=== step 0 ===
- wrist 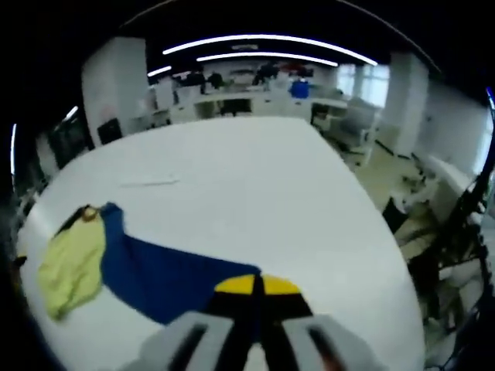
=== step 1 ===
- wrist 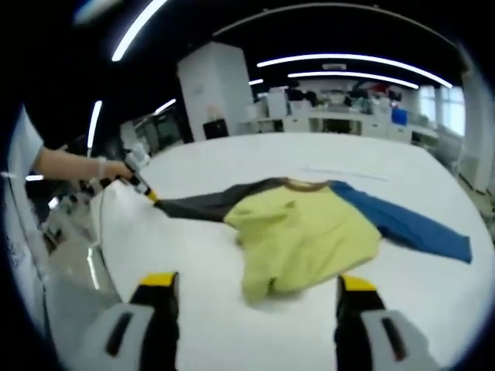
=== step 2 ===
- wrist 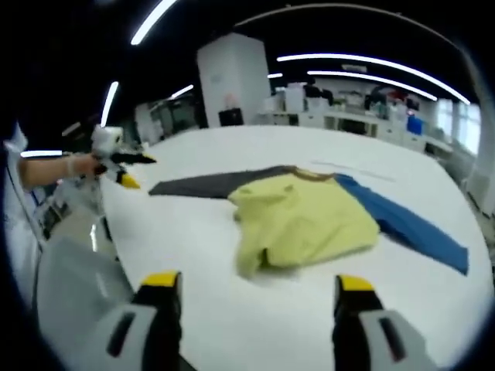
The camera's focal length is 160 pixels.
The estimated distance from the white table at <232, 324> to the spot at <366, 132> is 3.46 metres.
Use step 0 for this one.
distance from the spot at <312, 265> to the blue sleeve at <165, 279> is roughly 0.20 metres
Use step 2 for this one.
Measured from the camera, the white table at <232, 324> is 0.15 metres away.
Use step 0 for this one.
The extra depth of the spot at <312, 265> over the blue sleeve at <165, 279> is 0.04 metres.
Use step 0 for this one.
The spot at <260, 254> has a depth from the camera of 0.22 metres.
